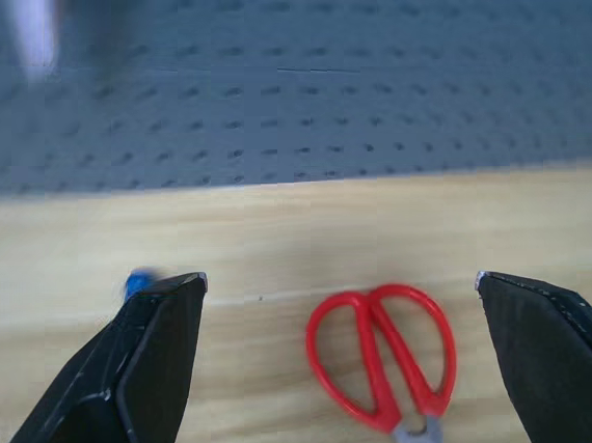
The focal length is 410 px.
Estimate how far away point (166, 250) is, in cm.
26.0
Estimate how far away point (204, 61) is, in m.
0.226
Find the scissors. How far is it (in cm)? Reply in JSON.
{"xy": [370, 354], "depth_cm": 22.9}
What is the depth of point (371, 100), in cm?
26.8
